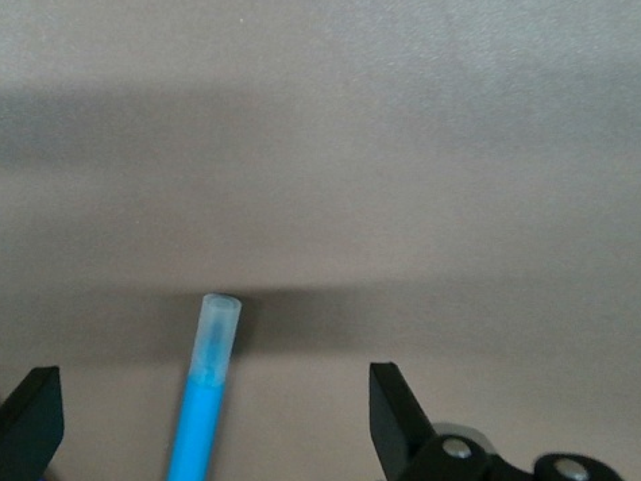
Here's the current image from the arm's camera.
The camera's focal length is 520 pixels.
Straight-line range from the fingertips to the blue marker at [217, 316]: 0.044 meters.
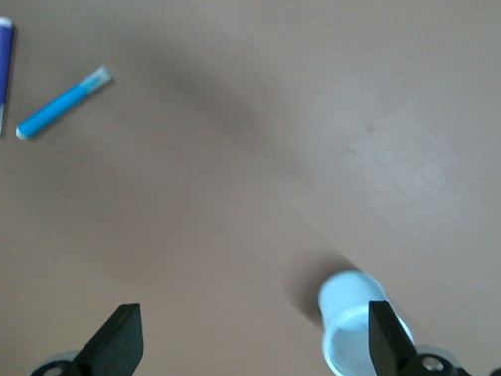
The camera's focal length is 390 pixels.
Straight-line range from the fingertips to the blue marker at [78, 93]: 0.383 meters.
